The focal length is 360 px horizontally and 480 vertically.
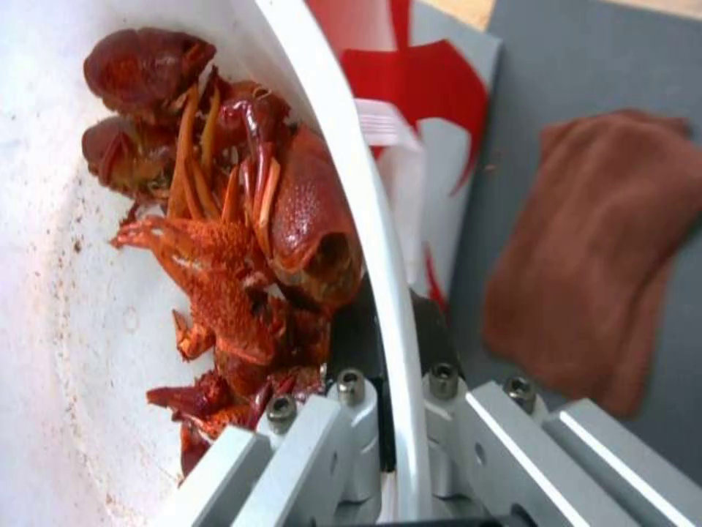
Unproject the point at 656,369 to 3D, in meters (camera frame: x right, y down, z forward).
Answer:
(0.254, 0.067, 0.294)

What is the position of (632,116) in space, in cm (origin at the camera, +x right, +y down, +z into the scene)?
(23.8, -9.3, 29.9)

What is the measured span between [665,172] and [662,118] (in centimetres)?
4.3

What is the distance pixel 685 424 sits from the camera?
28.1cm

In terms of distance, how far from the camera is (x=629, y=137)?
29.0 centimetres

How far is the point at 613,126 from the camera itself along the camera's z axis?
29.8cm

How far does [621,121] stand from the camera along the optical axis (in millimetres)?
297

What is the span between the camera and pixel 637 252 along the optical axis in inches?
11.25

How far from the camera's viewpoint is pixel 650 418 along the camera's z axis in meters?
0.298

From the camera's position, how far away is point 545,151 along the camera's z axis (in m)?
0.345

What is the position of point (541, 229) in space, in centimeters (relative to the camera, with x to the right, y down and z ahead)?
(18.0, -2.4, 33.5)

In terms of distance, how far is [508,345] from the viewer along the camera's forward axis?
0.369m

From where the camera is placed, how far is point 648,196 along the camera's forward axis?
28.0 centimetres
